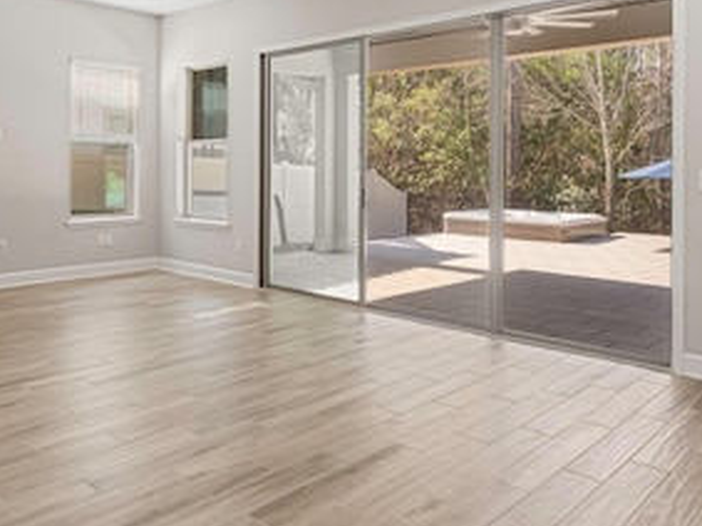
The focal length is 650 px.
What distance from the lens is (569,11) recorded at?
180 inches

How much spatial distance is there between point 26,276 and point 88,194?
1119mm

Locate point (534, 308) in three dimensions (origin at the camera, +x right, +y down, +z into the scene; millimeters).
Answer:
(1379, 317, 5507)

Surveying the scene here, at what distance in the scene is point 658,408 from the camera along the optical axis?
3680 millimetres

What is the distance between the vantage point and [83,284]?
6416mm

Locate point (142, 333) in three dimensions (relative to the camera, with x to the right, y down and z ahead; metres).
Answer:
(-1.53, 0.50, 4.63)

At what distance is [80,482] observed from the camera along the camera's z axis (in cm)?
248

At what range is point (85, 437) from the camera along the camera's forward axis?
286cm

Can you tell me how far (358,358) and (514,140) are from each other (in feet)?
6.50

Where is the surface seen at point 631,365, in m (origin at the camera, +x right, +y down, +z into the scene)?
(1.64, 0.58, 4.38)

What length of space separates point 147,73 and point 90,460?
552 cm

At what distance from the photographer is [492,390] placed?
379 centimetres

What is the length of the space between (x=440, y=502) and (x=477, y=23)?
356cm

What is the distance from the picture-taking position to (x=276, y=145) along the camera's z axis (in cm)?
634

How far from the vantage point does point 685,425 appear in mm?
3454

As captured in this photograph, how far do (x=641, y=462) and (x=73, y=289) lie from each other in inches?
198

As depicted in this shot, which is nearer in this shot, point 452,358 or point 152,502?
point 152,502

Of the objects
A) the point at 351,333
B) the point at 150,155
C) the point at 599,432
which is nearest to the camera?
the point at 599,432

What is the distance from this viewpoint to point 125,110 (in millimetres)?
7004

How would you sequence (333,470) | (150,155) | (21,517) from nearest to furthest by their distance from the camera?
1. (21,517)
2. (333,470)
3. (150,155)

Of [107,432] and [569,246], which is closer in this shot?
[107,432]

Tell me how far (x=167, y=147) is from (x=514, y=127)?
13.3 feet

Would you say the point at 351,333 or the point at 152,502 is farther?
the point at 351,333
